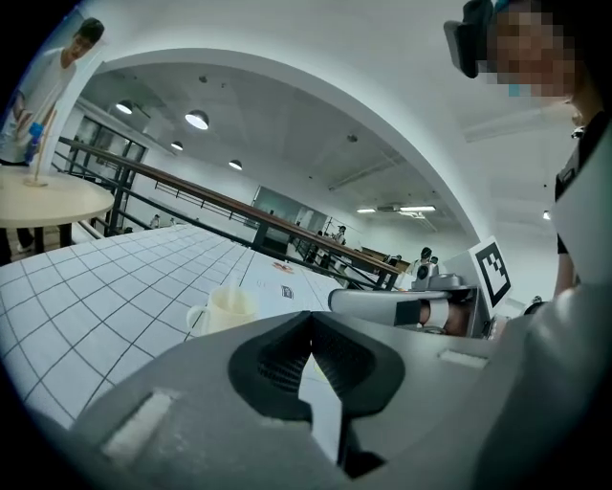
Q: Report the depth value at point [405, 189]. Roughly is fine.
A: About 377 centimetres
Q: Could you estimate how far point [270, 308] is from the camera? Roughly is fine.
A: About 37 centimetres
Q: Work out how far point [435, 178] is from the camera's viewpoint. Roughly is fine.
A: About 125 centimetres
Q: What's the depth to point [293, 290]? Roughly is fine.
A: About 55 centimetres
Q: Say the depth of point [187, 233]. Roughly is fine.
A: About 56 centimetres
